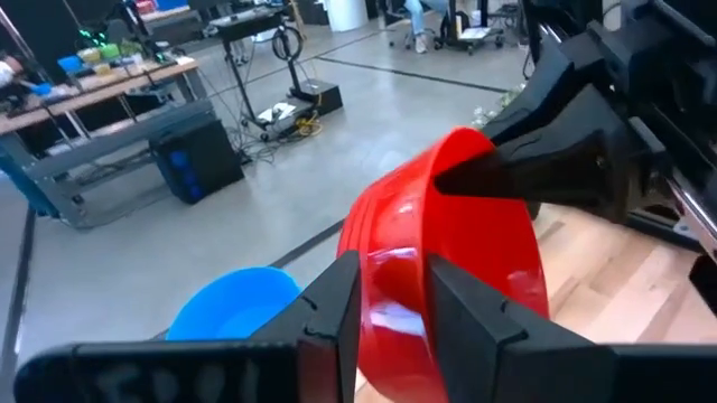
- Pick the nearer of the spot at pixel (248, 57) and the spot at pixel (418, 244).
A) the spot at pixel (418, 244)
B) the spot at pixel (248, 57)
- A)
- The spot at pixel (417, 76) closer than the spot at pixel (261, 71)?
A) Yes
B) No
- A)
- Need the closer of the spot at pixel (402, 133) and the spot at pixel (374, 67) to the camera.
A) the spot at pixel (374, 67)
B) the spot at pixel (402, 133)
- B)
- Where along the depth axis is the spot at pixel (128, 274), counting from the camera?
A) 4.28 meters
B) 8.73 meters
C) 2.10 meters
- C)
